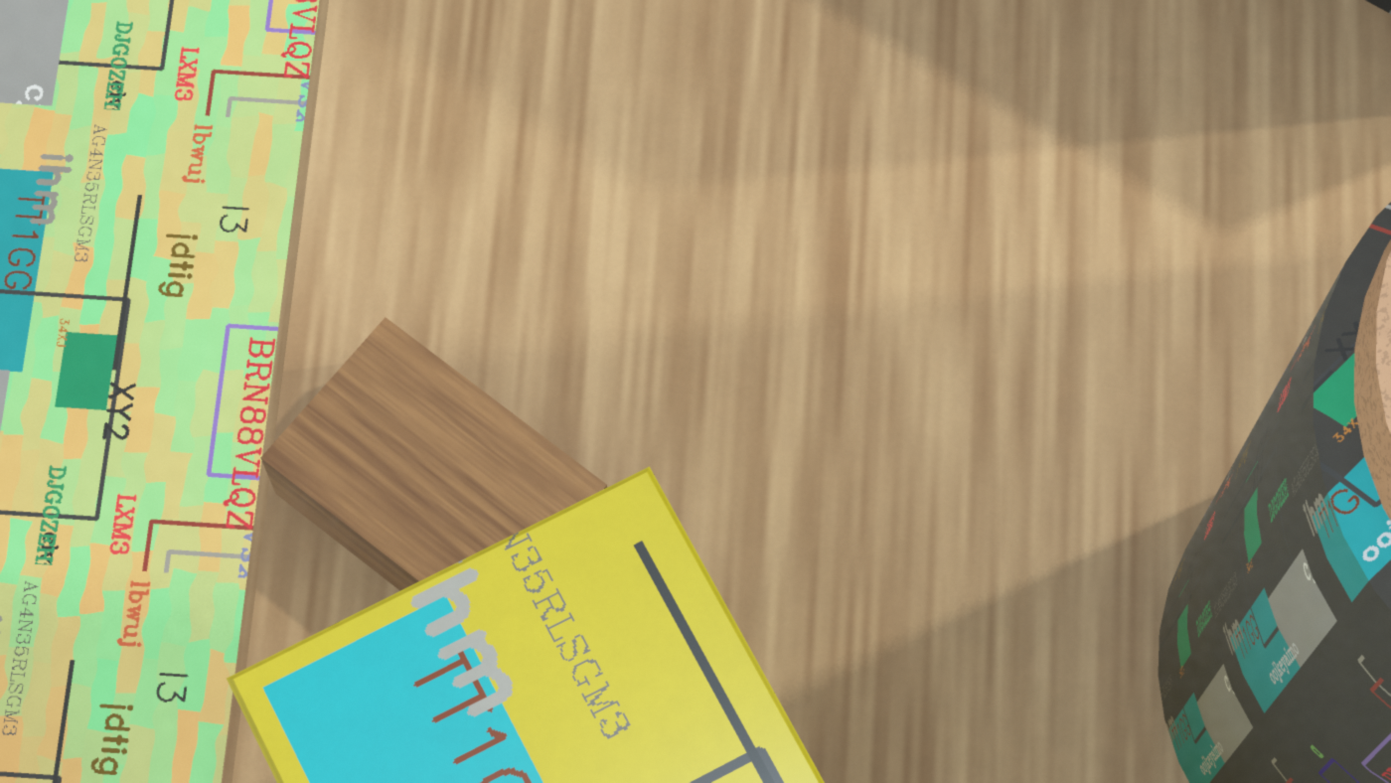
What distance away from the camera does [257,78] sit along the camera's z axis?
1.324 meters

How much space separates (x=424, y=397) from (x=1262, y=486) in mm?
138

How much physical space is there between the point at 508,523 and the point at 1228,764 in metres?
0.112

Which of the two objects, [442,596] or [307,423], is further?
[307,423]

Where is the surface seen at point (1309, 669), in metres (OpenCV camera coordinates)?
(0.076, 0.034, 0.360)

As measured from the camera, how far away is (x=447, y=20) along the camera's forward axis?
48.5 centimetres

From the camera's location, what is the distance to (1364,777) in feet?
1.208

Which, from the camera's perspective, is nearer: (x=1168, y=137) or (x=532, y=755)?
(x=532, y=755)

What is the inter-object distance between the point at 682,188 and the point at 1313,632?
158 mm

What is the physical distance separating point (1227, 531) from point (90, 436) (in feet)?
3.082

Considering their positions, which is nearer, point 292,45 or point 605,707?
point 605,707

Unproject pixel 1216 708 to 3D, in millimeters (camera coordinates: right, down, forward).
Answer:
(73, 44, 406)

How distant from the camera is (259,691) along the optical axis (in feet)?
1.221

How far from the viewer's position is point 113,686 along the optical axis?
1.227m

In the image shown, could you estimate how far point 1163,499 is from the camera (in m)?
0.457

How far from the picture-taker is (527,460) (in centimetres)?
44.0

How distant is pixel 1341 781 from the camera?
14.80 inches
